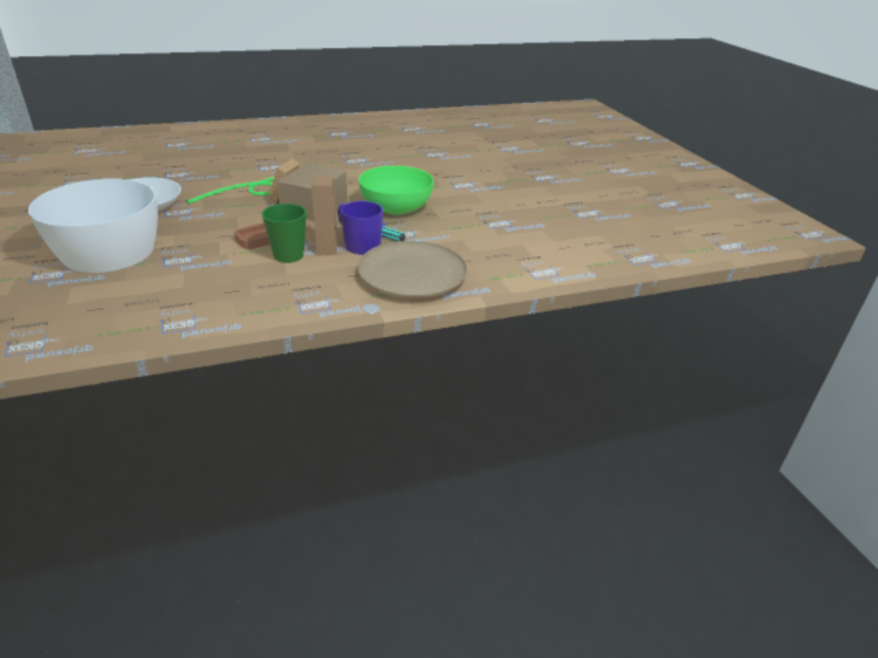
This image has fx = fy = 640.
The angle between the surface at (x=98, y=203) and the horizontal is 78 degrees.
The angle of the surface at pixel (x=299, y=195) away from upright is 0 degrees.
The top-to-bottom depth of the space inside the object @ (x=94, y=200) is 8.8 centimetres.
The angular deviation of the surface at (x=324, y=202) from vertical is 0 degrees.
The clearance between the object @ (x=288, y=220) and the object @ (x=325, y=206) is 1.1 centimetres.
